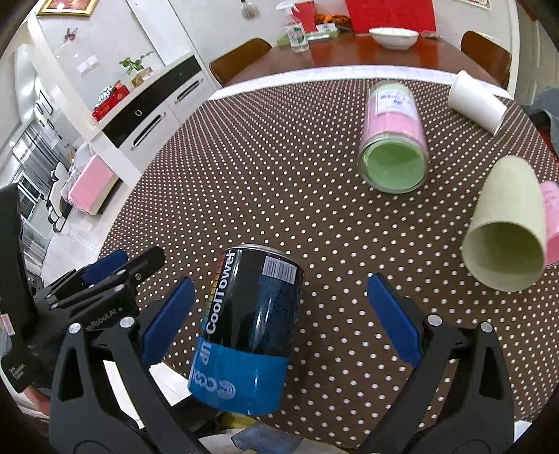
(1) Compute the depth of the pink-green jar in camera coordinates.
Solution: 150 millimeters
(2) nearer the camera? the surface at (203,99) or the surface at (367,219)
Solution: the surface at (367,219)
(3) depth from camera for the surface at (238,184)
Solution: 276 millimeters
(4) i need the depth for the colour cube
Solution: no colour cube in this image
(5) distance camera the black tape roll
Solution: can't see any black tape roll
